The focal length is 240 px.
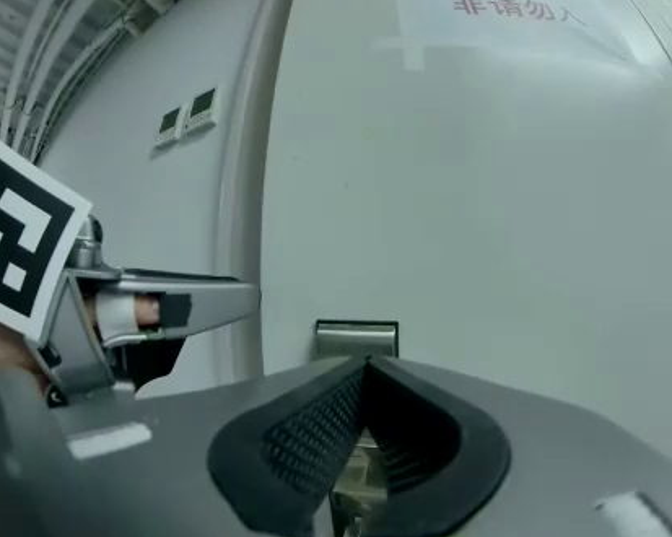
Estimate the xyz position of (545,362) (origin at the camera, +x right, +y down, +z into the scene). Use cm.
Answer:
(16.8, 8.3, 15.6)

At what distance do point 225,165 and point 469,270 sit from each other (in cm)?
34.0

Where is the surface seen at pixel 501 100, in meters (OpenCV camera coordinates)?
(0.149, -0.151, 0.160)

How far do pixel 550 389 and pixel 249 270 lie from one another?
1.111 feet

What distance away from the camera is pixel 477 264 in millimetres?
173

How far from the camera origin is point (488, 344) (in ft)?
0.562

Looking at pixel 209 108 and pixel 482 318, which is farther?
pixel 209 108

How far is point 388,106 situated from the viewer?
193 millimetres

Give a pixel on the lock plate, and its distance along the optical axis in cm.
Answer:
(353, 337), 20.1 cm

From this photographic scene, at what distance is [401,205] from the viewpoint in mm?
191

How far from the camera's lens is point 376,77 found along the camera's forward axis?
19.6cm

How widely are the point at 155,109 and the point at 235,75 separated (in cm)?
28.0

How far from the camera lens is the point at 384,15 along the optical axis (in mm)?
191

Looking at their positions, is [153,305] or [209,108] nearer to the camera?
[153,305]

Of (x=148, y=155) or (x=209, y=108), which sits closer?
(x=209, y=108)

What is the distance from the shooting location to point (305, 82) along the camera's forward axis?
0.219 m

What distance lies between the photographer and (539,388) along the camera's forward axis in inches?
6.19

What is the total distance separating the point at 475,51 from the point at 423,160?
14.1 centimetres
